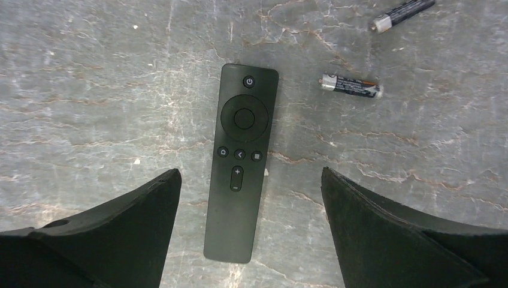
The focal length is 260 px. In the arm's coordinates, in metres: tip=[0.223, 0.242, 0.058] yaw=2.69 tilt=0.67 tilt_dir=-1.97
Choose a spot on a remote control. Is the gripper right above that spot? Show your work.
Remote control: pixel (247, 92)
Going straight down, the gripper lands at: (252, 159)
Gap right in the image ≈ -0.003 m
Gap up in the image ≈ 0.046 m
Image right, in the arm's axes = (cos(yaw), sin(yaw)) = (cos(2.69), sin(2.69)) = (-0.900, 0.436)
Image up, in the arm's axes = (-sin(yaw), cos(yaw)) = (-0.436, -0.900)
Move = gap right * image right + gap up * image up = -0.003 * (-0.900, 0.436) + 0.046 * (-0.436, -0.900) = (-0.017, -0.043) m
Target = tip + move = (0.223, 0.242) + (-0.017, -0.043) = (0.206, 0.199) m
Distance to move = sqrt((-0.017)^2 + (-0.043)^2) = 0.046 m
Lined up (within 0.02 m)? 0.046 >= 0.02, so no
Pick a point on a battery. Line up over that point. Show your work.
Battery: pixel (362, 88)
Going straight down, the gripper lands at: (252, 159)
Gap right in the image ≈ 0.073 m
Gap up in the image ≈ 0.049 m
Image right, in the arm's axes = (cos(yaw), sin(yaw)) = (cos(2.69), sin(2.69)) = (-0.900, 0.436)
Image up, in the arm's axes = (-sin(yaw), cos(yaw)) = (-0.436, -0.900)
Move = gap right * image right + gap up * image up = 0.073 * (-0.900, 0.436) + 0.049 * (-0.436, -0.900) = (-0.087, -0.012) m
Target = tip + move = (0.223, 0.242) + (-0.087, -0.012) = (0.136, 0.230) m
Distance to move = sqrt((-0.087)^2 + (-0.012)^2) = 0.088 m
Lined up before moving (within 0.02 m)? 0.088 >= 0.02, so no
